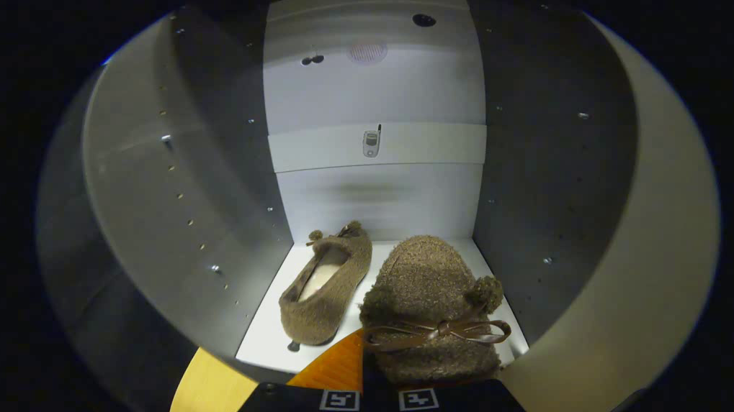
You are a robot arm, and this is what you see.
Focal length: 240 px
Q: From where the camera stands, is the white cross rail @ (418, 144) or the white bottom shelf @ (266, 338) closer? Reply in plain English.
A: Of the white cross rail @ (418, 144) and the white bottom shelf @ (266, 338), the lower depth value goes to the white bottom shelf.
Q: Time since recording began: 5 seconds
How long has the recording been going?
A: 5 seconds
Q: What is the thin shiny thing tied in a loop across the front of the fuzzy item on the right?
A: It is a brown ribbon-like bow.
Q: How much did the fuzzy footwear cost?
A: Can't tell from the photo.
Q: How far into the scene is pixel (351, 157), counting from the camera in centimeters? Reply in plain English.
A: The camera's distance to pixel (351, 157) comes out to 36.1 cm.
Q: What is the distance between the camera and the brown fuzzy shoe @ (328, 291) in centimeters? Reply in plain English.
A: Relative to the camera, the brown fuzzy shoe @ (328, 291) sits at a depth of 23.6 cm.
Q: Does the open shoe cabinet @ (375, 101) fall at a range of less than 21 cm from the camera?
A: no
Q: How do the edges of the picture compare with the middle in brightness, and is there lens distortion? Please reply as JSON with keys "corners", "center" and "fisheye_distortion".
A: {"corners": "dark", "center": "bright", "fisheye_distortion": true}
